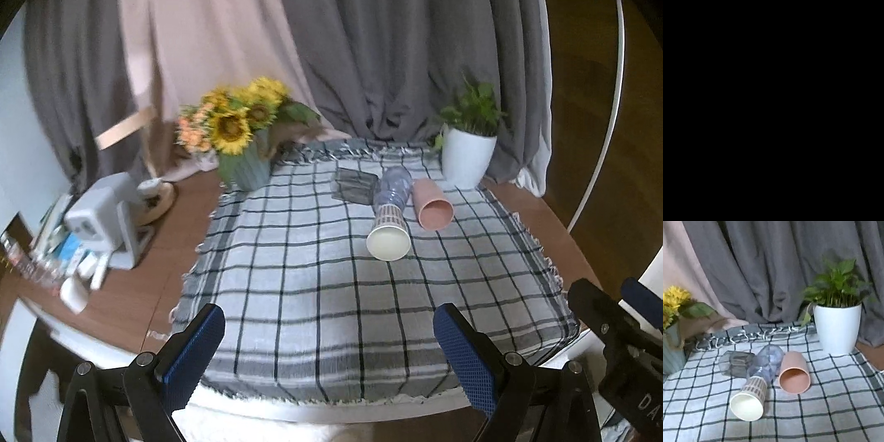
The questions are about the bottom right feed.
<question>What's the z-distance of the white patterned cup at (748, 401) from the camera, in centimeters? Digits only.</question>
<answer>43.6</answer>
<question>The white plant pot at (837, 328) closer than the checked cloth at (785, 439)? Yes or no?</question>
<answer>No</answer>
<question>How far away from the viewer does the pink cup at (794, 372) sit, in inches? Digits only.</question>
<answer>20.6</answer>
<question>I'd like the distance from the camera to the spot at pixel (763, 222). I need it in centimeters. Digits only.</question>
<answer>66.5</answer>
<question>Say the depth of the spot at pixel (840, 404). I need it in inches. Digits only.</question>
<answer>17.9</answer>
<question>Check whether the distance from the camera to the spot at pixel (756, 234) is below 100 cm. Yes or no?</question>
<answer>Yes</answer>
